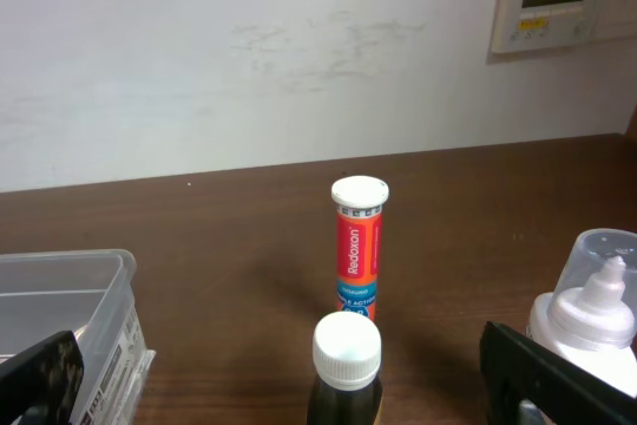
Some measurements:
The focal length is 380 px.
Operator: With two side-by-side cameras at this spot, which would have the smaller pixel offset between views: the dark white-capped bottle at pixel column 346, row 361 or the white-capped orange tube at pixel column 359, row 255?
[A] the white-capped orange tube
[B] the dark white-capped bottle
Robot: A
Operator: In top-left-origin pixel coordinates, is the y of the dark white-capped bottle at pixel column 346, row 361 minus the y of the white-capped orange tube at pixel column 359, row 255 negative or positive?
[A] positive
[B] negative
Robot: A
Operator: If someone said the white-capped orange tube at pixel column 359, row 255 is farther from the camera than the dark white-capped bottle at pixel column 346, row 361, would they be right or wrong?
[A] wrong
[B] right
Robot: B
Operator: After mirroring the image top-to-bottom, which would appear higher, the dark white-capped bottle at pixel column 346, row 361 or the white-capped orange tube at pixel column 359, row 255?
[A] the dark white-capped bottle
[B] the white-capped orange tube
Robot: A
